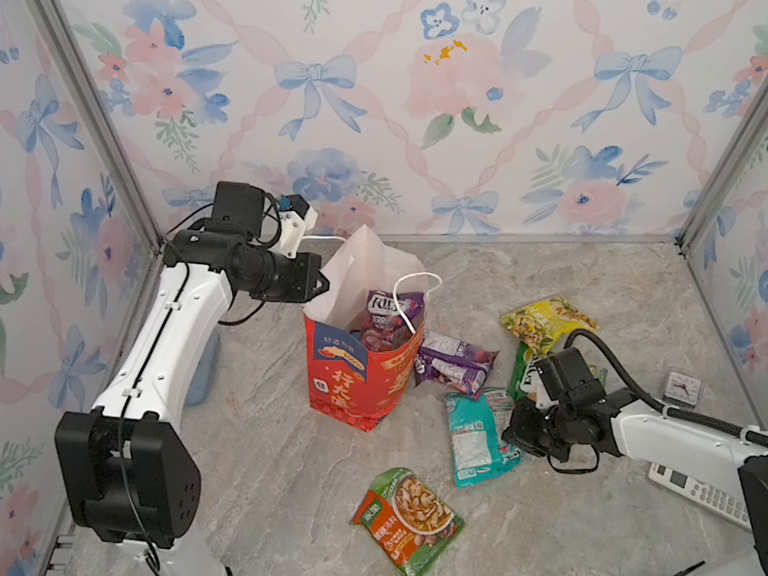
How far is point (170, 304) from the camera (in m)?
0.539
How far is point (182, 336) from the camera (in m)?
0.520
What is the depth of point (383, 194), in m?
1.185
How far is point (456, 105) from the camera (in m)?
1.024
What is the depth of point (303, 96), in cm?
101.5
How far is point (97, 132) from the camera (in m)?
1.014
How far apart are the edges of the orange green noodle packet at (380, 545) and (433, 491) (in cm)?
11.7
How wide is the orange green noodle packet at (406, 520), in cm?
14.6
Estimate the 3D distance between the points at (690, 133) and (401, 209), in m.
0.582
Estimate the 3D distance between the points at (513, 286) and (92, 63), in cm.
87.6
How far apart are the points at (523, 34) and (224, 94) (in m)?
0.531
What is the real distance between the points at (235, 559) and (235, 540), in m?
0.029
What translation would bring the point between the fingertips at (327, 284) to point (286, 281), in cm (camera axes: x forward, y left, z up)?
-10.8, 4.1, 0.2
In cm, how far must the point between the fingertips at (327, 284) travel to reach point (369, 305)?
12.5
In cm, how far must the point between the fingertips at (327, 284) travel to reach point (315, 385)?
16.9
